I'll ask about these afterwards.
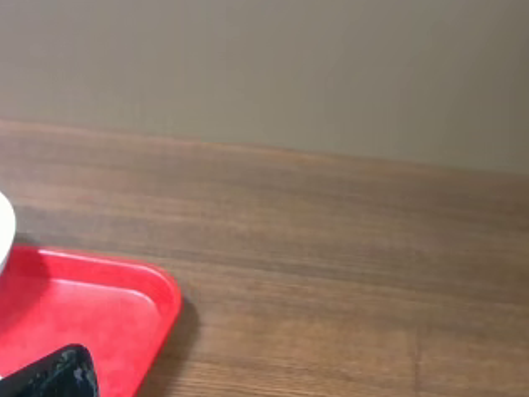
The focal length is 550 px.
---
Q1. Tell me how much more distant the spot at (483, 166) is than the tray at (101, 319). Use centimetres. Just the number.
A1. 22.4

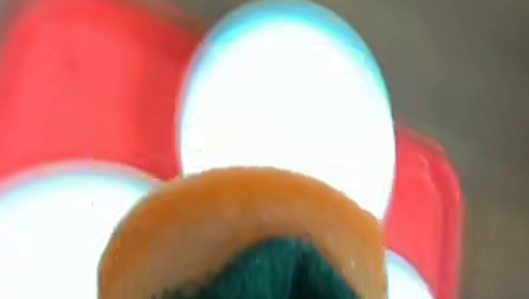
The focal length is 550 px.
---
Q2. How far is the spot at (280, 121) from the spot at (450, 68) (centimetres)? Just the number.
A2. 23.2

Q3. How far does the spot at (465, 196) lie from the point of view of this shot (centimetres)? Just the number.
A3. 53.9

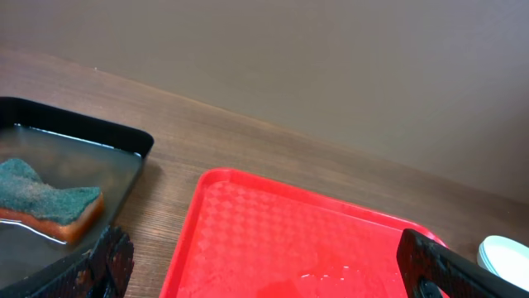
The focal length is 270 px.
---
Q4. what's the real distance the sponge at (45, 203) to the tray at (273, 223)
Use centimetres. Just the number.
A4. 24.1

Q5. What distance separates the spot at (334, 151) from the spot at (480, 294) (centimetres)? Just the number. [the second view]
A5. 23.0

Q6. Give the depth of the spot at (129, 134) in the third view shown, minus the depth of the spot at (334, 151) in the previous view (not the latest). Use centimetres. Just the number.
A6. -8.0

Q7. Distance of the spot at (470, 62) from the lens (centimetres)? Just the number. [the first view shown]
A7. 54.4

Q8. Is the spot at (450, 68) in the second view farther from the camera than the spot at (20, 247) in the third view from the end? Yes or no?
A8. Yes

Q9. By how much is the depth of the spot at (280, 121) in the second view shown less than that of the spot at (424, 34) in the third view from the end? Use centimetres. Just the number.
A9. 13.1

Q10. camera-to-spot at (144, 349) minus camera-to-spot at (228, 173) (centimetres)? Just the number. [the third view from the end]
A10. -21.9

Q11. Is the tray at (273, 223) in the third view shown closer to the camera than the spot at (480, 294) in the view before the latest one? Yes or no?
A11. Yes

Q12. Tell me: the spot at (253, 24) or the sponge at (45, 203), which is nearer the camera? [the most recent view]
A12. sponge at (45, 203)

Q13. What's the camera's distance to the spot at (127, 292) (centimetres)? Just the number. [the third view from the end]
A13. 39.6

